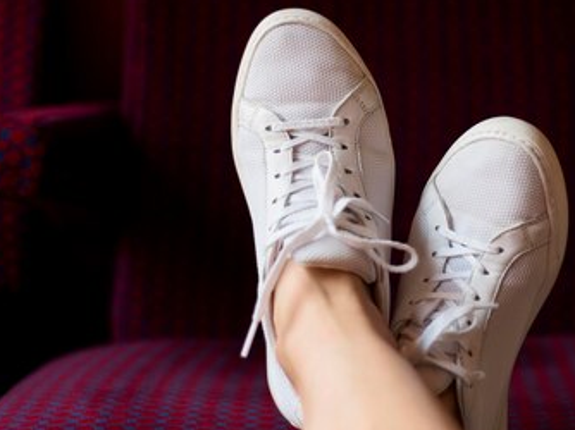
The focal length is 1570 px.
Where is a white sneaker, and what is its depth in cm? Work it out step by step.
Position in the image: (310, 167)
Edges: (300, 425), (303, 9)
Span in the image = √((303 − 300)² + (425 − 9)²) = 416 px
Real span ≈ 25.0 cm
Distance from the camera = focal length × real span ÷ span in the image = 1570 × 25.0 ÷ 416 = 94.4 cm
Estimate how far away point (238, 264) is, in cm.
103.1
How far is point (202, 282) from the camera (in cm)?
102.9
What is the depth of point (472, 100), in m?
1.04
